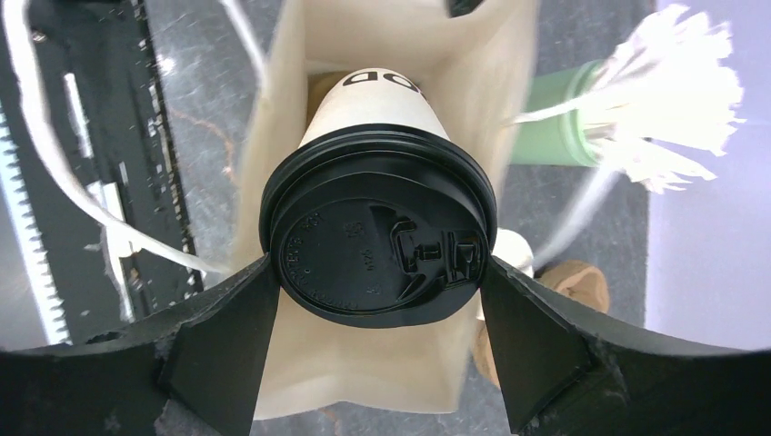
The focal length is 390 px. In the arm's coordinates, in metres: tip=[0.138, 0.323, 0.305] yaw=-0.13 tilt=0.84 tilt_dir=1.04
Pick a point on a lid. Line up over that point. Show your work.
Lid: pixel (378, 241)
Spot straight below the gripper: (379, 263)
Gap right in the picture ≈ -0.006 m
Gap up in the picture ≈ 0.011 m
Picture right, in the arm's axes = (cos(yaw), sin(yaw)) = (cos(-0.13), sin(-0.13)) = (0.992, -0.130)
Picture up, in the arm's axes = (-sin(yaw), cos(yaw)) = (0.130, 0.992)
Move = gap right * picture right + gap up * picture up = -0.006 * (0.992, -0.130) + 0.011 * (0.130, 0.992) = (-0.005, 0.012) m
Target = tip + move = (0.138, 0.323) + (-0.005, 0.012) = (0.133, 0.335) m
Distance to move = sqrt((-0.005)^2 + 0.012^2) = 0.013 m
Already lined up (within 0.02 m)? 0.013 < 0.02, so yes
